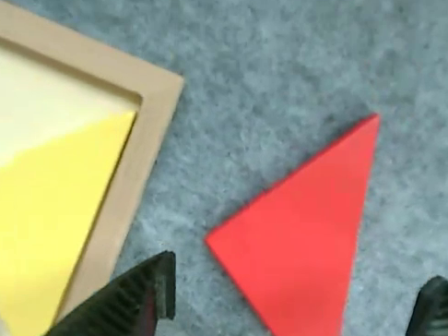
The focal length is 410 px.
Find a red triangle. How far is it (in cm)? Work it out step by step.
Pixel: (301, 232)
Endpoints: (210, 231), (353, 258)
Size in pixels = sqrt((353 - 210)^2 + (258 - 231)^2) = 146 px
True size ≈ 4.7 cm
Depth = focal length * true size / size in pixels = 410 * 4.7 / 146 = 13.2 cm
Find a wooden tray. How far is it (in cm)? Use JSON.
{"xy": [131, 172], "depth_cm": 13.4}
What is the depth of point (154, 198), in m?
0.143
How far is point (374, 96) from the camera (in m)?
0.136
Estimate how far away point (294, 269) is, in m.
0.136
